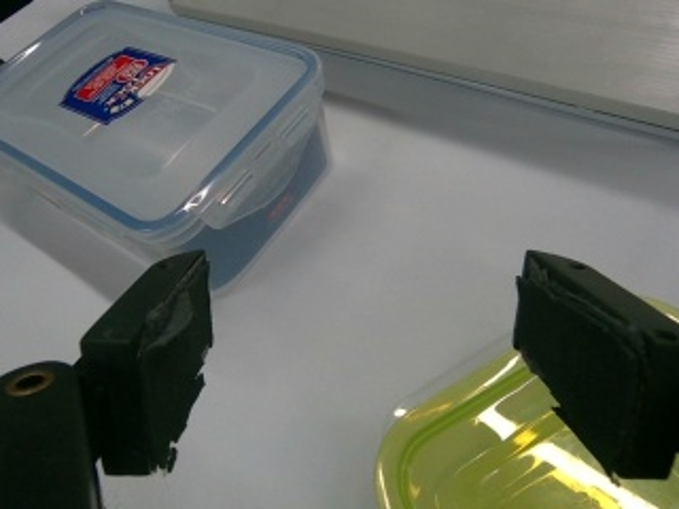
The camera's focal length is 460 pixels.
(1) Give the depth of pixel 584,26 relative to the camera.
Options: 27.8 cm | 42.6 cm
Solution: 27.8 cm
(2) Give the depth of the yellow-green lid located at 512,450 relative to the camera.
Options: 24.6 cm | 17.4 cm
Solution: 17.4 cm
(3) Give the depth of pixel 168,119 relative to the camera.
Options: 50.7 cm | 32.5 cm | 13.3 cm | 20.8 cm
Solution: 20.8 cm
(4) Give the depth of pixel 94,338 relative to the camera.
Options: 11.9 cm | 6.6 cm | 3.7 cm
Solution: 6.6 cm
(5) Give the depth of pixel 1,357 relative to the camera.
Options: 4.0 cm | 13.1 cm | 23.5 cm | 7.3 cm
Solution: 23.5 cm
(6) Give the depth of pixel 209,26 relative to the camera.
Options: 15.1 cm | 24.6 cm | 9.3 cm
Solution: 24.6 cm
